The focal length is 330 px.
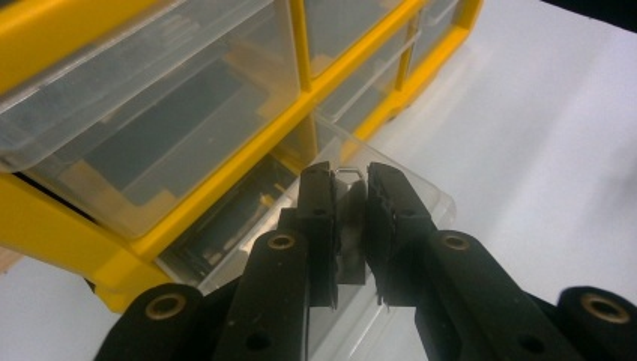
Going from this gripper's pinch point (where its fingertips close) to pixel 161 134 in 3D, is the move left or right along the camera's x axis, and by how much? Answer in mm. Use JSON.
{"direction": "left", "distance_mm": 69}

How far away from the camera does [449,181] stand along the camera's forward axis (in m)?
0.286

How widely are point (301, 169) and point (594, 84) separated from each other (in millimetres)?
316

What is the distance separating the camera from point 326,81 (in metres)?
0.189

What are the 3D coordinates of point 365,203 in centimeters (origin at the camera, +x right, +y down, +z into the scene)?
(1.3, 0.6, 9.2)

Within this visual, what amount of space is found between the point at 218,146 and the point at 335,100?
8.3cm

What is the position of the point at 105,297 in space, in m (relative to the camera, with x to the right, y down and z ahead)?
(-0.092, 0.050, 0.139)

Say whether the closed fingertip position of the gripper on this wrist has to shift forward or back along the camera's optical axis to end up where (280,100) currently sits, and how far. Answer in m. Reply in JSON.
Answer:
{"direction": "forward", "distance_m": 0.055}

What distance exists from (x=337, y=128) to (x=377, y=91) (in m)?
0.100

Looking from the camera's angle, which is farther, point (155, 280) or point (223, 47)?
point (155, 280)

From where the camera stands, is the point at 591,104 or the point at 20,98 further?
the point at 591,104

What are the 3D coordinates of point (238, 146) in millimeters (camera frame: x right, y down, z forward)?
(-40, -17, 163)

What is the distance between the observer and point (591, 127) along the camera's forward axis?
307 mm

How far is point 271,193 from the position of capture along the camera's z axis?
0.889ft

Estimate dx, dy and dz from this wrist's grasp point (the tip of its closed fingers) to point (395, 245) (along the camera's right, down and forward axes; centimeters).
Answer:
(0.8, 0.7, -4.0)

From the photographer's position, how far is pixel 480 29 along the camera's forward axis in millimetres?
380

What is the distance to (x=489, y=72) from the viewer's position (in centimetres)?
34.6

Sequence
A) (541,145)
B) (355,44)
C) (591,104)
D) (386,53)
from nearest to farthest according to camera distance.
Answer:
(355,44) < (386,53) < (541,145) < (591,104)

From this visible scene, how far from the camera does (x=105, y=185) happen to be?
11.5 centimetres

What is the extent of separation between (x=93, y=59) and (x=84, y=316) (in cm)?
23.6

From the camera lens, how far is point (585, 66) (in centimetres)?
34.4

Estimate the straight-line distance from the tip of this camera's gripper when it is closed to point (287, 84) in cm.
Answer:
8.2

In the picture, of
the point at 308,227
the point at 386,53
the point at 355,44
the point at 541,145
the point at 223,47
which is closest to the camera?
the point at 308,227

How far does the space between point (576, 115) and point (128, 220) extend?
384 millimetres

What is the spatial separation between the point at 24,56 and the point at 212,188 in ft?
0.297

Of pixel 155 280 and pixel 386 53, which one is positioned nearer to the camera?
pixel 155 280

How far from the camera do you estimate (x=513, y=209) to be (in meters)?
0.270
